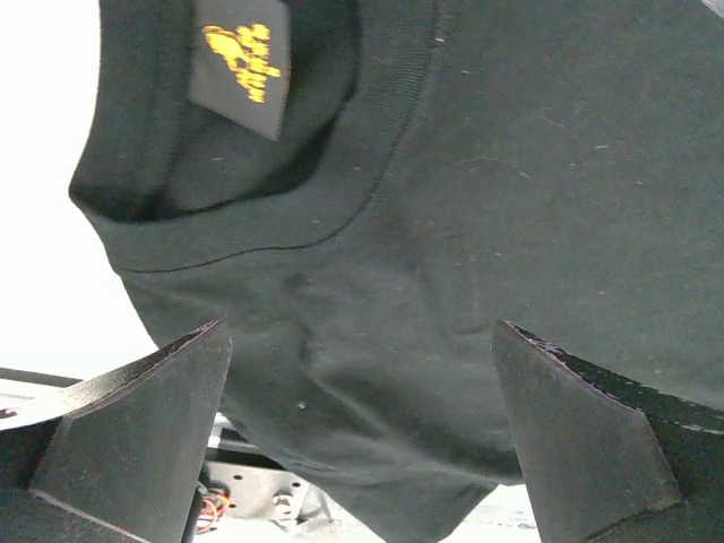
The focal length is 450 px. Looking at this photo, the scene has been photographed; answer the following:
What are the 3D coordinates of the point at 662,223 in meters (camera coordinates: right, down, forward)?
(0.134, -0.025, 0.199)

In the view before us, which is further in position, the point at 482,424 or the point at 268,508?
the point at 268,508

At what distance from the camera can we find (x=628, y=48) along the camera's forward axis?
0.16 m

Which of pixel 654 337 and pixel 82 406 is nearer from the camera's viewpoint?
pixel 82 406

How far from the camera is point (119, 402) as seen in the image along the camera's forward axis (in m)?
0.08

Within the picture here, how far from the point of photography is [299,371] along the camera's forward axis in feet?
0.83

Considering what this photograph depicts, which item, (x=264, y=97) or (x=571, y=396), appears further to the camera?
(x=264, y=97)

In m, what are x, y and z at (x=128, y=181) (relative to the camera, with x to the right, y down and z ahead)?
(-0.097, -0.040, 0.180)

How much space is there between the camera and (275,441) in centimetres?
25.9

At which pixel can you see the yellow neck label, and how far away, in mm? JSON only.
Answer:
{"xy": [240, 62], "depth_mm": 154}

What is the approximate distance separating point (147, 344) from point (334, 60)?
0.586ft

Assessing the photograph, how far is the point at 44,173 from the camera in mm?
181

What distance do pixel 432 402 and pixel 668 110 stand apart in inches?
7.40

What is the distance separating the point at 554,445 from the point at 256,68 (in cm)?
14.8

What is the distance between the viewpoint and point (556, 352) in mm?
110

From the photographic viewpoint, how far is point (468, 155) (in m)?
0.18

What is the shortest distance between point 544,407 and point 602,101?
0.409ft

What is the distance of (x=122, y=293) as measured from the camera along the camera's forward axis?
8.67 inches
